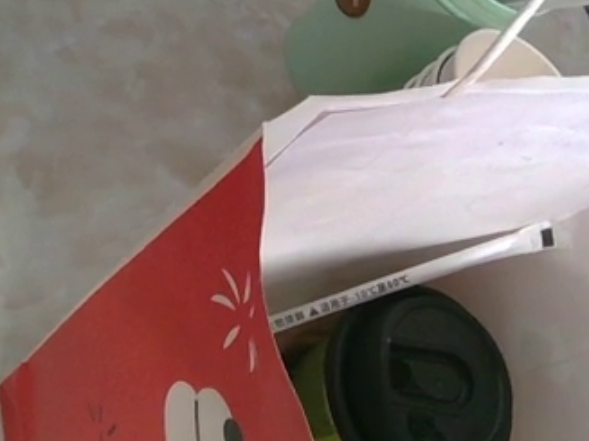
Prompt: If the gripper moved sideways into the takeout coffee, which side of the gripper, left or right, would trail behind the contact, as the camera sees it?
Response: left

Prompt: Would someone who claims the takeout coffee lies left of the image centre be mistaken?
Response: yes

